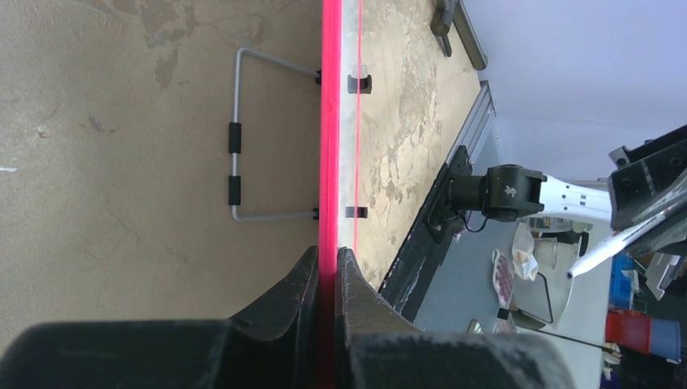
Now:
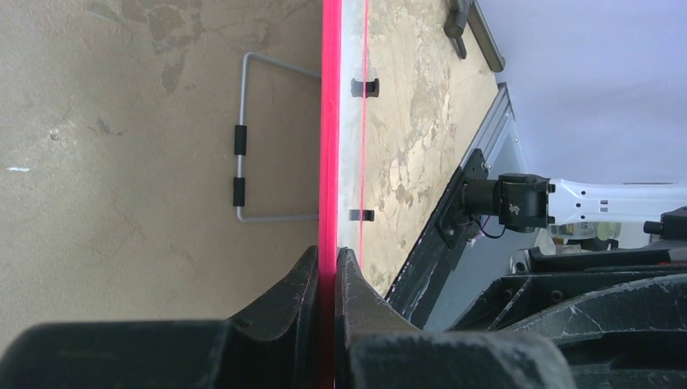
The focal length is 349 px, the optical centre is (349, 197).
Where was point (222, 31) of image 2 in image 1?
[215, 25]
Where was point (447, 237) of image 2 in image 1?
[435, 232]
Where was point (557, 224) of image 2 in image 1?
[540, 214]
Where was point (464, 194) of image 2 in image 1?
[450, 190]
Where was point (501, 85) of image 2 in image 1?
[483, 83]
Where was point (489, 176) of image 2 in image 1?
[473, 172]
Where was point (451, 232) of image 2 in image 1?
[438, 227]
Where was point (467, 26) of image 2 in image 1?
[453, 24]
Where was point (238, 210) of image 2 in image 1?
[234, 209]
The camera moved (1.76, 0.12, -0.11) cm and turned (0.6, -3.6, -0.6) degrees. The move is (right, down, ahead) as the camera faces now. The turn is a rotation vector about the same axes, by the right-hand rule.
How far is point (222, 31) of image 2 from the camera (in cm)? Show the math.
Match in image 1: (215, 25)
Lens distortion: small
Without the rotation = (215, 25) rotated by (-0.6, 3.6, 0.6) degrees = (242, 32)
Shift in x = 242 - 222 = 20 px
Pixels from centre = 242 - 349 = -107 px
Depth = (focal length × move right - pixels from centre × move ahead) / shift = (349 × 1.76 - (-107) × (-0.11)) / 20 = (614.24 - 11.77) / 20 = 602.47 / 20 = 30.1 cm
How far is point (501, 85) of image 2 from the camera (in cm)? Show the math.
Match in image 1: (483, 83)
Lens distortion: small
Without the rotation = (483, 83) rotated by (-0.6, 3.6, 0.6) degrees = (510, 86)
Shift in x = 510 - 501 = 9 px, too small to triangulate
Estimated depth ≈ 74.9 cm
